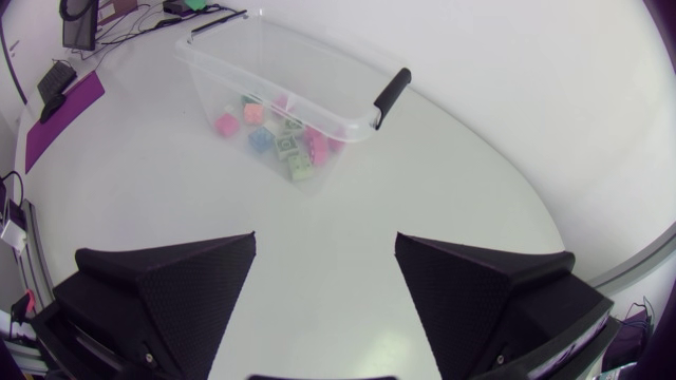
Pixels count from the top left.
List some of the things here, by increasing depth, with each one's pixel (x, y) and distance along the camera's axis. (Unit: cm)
1. clear plastic bin: [283, 96]; 20.3 cm
2. pink toy block: [280, 103]; 20.6 cm
3. pink toy block: [310, 133]; 24.5 cm
4. light green toy block: [292, 127]; 25.1 cm
5. pink toy block: [317, 145]; 25.7 cm
6. pink toy block: [254, 113]; 26.6 cm
7. light green toy block: [286, 147]; 29.5 cm
8. blue toy block: [262, 139]; 31.2 cm
9. pink toy block: [227, 125]; 34.4 cm

